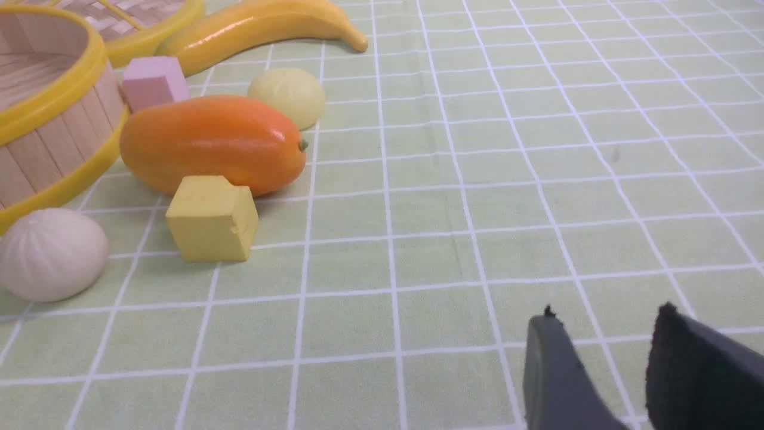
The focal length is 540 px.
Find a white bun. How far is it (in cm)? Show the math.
Position in the image: (51, 254)
Edge pixels: (54, 208), (54, 301)
Span in the image = 301 − 208 = 93 px
Real span ≈ 4.9 cm
Distance from the camera = focal length × real span / span in the image = 540 × 4.9 / 93 = 28.5 cm
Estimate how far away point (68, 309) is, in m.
0.283
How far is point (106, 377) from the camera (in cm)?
25.2
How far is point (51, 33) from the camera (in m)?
0.425
